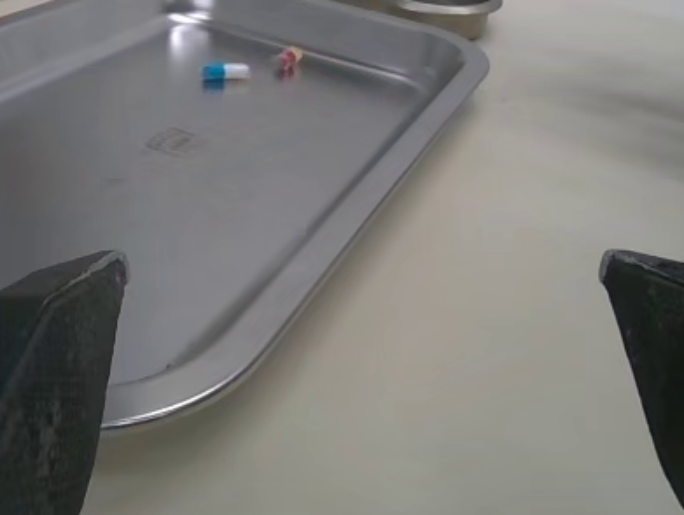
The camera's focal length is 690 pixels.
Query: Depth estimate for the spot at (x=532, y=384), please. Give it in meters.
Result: Its depth is about 0.189 meters.
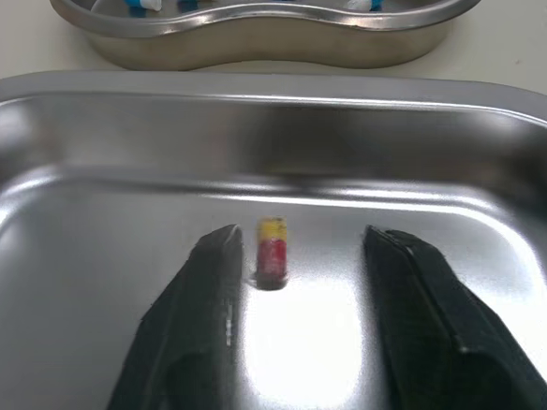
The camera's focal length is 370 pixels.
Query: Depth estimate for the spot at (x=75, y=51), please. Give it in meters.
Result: Its depth is about 0.153 meters.
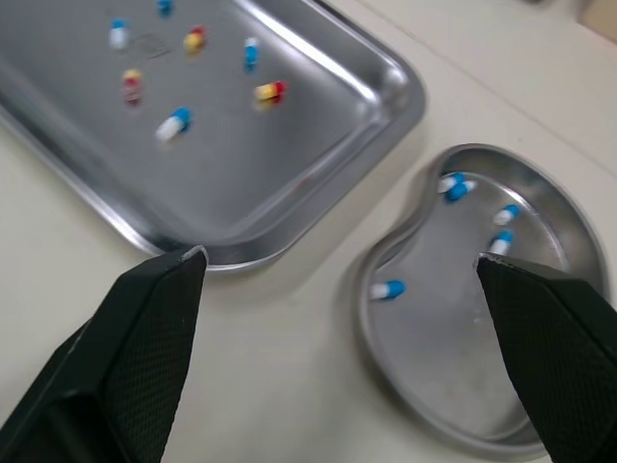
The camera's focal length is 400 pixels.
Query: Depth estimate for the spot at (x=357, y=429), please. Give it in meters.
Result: Its depth is about 0.163 meters.
